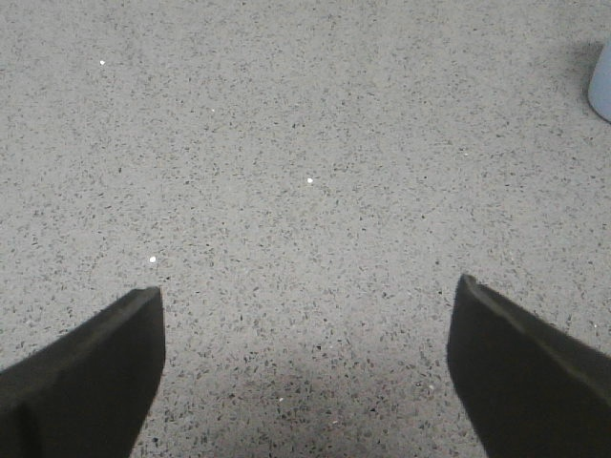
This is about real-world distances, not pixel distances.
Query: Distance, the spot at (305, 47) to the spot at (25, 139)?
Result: around 227 millimeters
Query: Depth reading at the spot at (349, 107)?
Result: around 361 millimeters
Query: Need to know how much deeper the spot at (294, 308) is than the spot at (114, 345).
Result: around 192 millimeters
